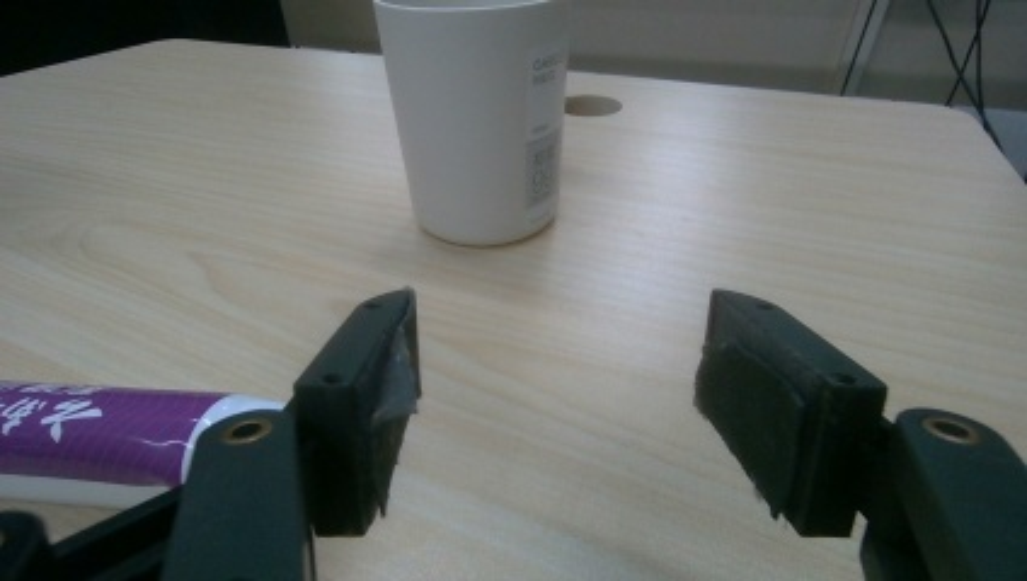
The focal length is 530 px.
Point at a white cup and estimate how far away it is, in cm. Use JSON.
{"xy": [475, 52], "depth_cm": 18.0}
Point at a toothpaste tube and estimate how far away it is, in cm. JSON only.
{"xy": [98, 441], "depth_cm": 12.1}
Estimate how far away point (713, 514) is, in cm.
13.5
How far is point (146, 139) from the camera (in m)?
0.360
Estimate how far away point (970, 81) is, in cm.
119.2
